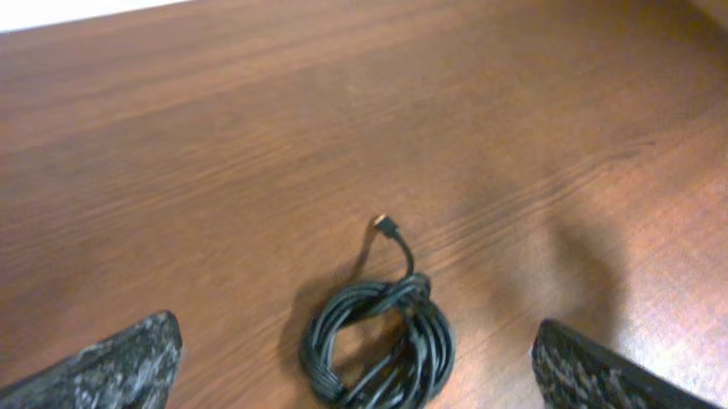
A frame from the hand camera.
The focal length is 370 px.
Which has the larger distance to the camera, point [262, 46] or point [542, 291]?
point [262, 46]
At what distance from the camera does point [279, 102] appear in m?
0.400 m
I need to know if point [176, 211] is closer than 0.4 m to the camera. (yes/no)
yes
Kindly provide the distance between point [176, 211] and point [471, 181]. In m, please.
0.293 m
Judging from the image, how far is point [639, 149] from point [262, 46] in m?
0.494 m
